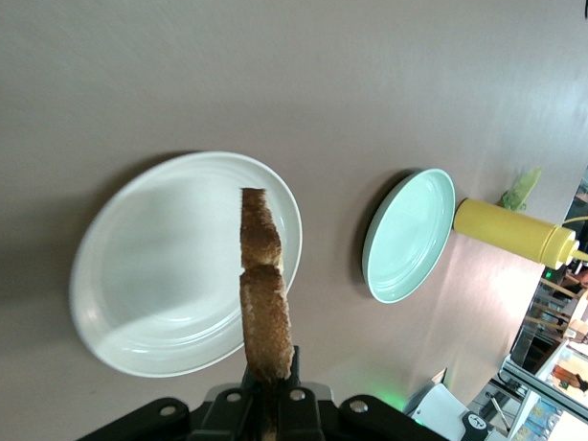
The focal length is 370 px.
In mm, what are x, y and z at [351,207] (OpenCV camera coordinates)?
(70, -16, 451)

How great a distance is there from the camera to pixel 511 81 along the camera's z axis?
61.6 cm

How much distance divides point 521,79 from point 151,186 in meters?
0.651

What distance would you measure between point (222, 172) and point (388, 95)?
228mm

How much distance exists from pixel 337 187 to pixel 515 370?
1.328 metres

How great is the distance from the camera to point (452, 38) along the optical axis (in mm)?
468

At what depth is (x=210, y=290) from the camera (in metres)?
0.334

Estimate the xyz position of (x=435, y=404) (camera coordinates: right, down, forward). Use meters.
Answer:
(0.323, 0.419, 0.829)

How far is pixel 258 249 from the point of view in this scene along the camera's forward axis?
0.155m

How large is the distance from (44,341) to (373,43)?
39.6 cm

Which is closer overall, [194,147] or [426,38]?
[194,147]

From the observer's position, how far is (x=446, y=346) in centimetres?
85.9

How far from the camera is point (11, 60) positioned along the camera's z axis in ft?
0.690

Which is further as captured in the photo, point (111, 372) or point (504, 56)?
point (504, 56)

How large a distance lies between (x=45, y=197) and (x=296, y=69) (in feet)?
0.730

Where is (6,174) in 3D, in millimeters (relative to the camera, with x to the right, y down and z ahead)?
(-174, -27, 225)

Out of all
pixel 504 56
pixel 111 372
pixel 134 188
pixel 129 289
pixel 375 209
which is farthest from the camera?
pixel 504 56

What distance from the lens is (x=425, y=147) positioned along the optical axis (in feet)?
1.679

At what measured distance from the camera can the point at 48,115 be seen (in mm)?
228

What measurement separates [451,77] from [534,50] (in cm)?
26.0

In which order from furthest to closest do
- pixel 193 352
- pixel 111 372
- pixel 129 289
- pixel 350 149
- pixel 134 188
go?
pixel 350 149
pixel 193 352
pixel 111 372
pixel 129 289
pixel 134 188

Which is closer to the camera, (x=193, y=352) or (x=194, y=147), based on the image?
(x=194, y=147)

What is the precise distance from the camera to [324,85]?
0.359 m
